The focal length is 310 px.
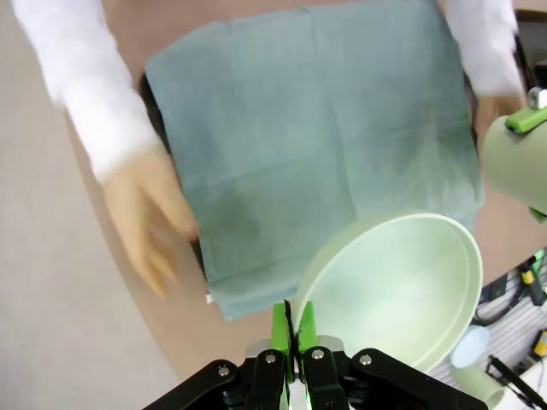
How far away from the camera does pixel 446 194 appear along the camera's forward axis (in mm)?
382

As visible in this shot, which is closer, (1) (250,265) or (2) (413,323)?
(2) (413,323)

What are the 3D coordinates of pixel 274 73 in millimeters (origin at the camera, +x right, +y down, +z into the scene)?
(8, -162, 339)

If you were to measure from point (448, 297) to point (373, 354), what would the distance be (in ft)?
0.339

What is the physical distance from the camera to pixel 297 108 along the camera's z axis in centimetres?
34.9

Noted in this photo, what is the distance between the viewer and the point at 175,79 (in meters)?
0.317

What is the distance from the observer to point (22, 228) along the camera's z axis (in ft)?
1.075

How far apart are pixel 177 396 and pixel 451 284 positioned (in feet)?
0.530

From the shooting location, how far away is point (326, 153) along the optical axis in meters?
0.359

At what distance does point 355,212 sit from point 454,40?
278 mm

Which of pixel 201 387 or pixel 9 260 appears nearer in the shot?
pixel 201 387

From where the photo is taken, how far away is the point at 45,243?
338 millimetres

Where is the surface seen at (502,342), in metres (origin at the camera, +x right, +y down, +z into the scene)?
(0.712, 0.395, 0.684)

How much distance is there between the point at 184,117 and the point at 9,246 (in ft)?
1.031

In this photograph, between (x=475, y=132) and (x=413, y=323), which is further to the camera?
(x=475, y=132)

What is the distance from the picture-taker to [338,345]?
0.360 ft

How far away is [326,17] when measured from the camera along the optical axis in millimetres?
325

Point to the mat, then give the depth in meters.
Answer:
(316, 128), 0.355 meters

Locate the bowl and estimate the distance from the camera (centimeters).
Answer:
(402, 290), 16.9 centimeters
